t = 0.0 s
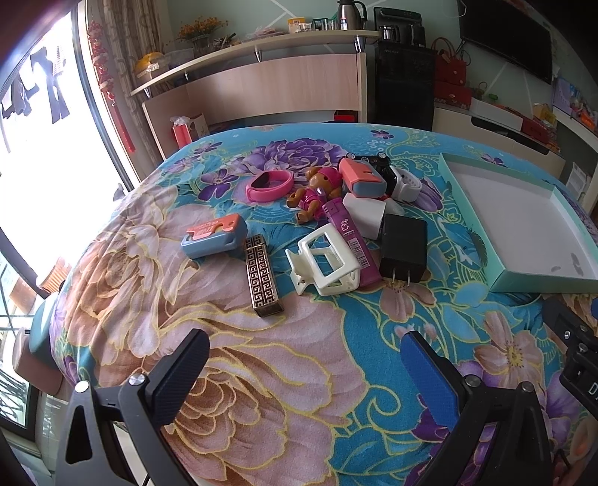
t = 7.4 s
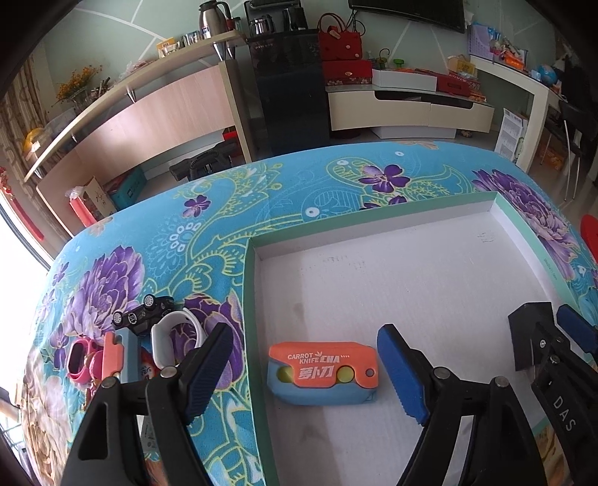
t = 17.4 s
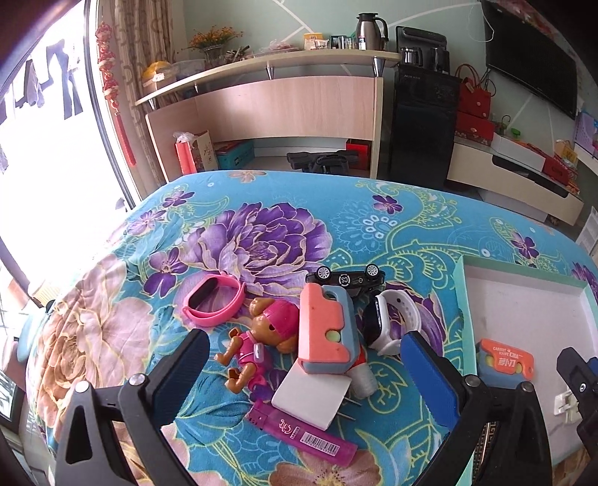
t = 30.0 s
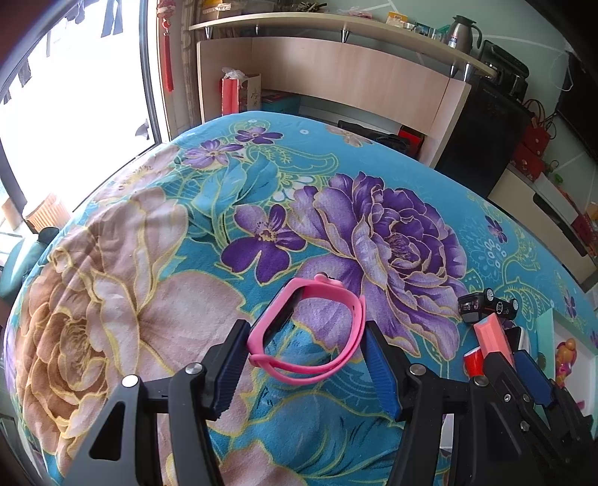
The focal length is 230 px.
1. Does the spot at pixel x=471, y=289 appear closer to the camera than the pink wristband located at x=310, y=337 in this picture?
no
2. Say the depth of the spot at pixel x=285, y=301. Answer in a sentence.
The spot at pixel x=285, y=301 is at a depth of 112 millimeters.
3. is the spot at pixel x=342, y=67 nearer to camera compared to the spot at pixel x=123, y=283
no
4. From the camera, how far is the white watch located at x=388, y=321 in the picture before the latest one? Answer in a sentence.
Measured from the camera, the white watch located at x=388, y=321 in the picture before the latest one is 162 millimeters away.
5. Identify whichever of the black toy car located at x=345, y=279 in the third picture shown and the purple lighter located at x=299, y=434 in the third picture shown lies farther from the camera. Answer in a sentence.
Of the black toy car located at x=345, y=279 in the third picture shown and the purple lighter located at x=299, y=434 in the third picture shown, the camera is farther from the black toy car.
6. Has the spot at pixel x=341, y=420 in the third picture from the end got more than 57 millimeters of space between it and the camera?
yes
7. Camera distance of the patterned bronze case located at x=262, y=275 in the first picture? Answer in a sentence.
The depth at the patterned bronze case located at x=262, y=275 in the first picture is 183 millimeters.
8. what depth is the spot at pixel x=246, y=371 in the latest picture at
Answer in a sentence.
From the lens, the spot at pixel x=246, y=371 in the latest picture is about 125 millimeters away.
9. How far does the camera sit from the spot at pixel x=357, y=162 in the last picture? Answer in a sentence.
The spot at pixel x=357, y=162 in the last picture lies at roughly 274 millimeters from the camera.
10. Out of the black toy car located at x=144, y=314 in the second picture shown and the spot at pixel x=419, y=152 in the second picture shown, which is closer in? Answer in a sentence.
Looking at the black toy car located at x=144, y=314 in the second picture shown and the spot at pixel x=419, y=152 in the second picture shown, what sits nearer the lens is the black toy car located at x=144, y=314 in the second picture shown.
